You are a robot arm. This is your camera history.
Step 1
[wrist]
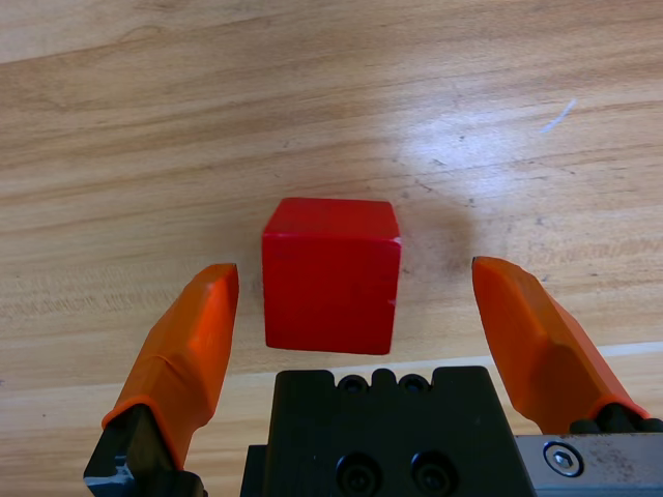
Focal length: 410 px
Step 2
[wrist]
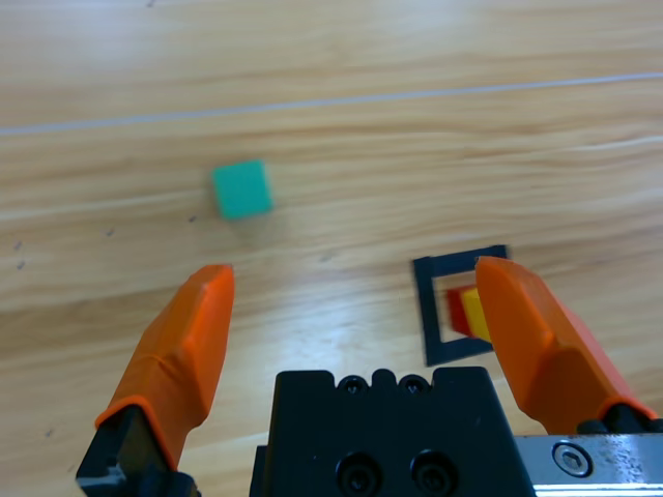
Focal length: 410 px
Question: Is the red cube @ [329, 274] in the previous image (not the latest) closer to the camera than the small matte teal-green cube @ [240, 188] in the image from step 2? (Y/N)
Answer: Y

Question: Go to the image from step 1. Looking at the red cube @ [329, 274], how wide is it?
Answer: 3.7 cm

